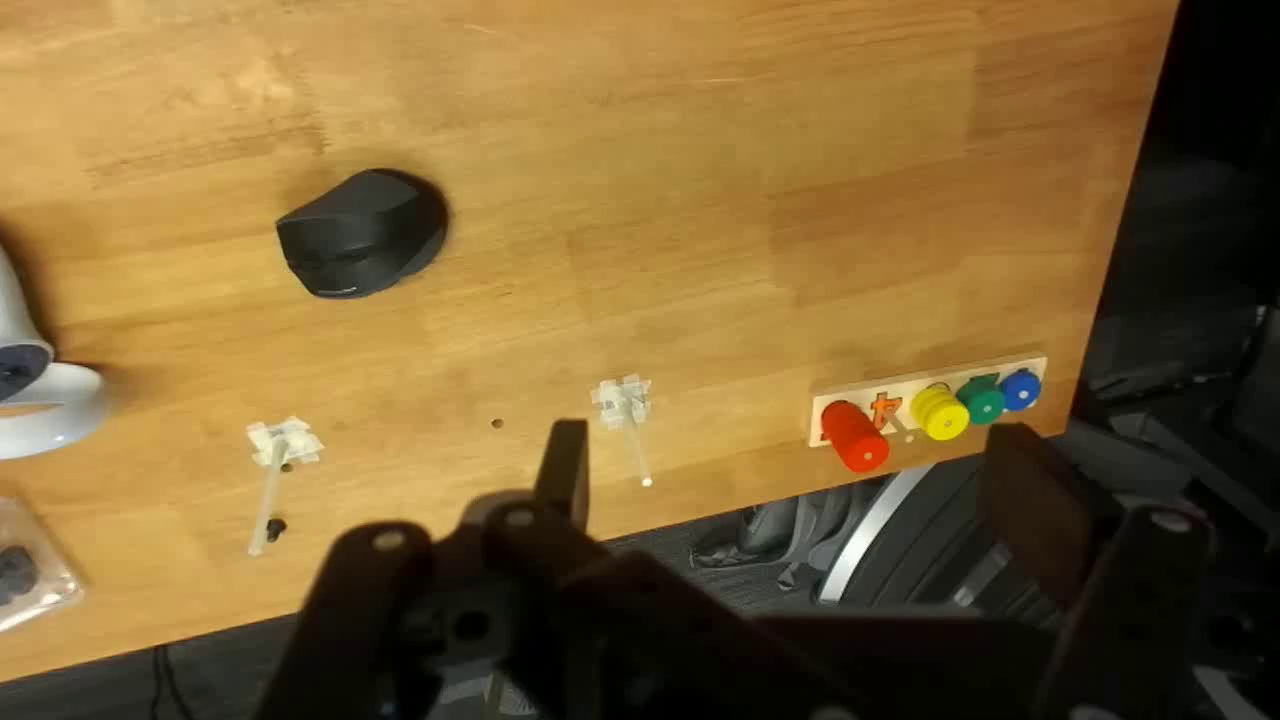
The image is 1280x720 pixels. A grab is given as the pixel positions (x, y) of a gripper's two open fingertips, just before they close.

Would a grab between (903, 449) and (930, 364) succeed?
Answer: Yes

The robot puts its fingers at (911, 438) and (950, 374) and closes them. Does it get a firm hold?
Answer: Yes

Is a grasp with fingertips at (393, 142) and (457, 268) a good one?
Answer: No

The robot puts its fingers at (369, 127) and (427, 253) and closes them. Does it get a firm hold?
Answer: No

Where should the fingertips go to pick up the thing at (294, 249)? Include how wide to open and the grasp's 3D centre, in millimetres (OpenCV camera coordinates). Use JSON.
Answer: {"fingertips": [[332, 160], [395, 287]], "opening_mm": 88, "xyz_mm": [-174, -85, 461]}

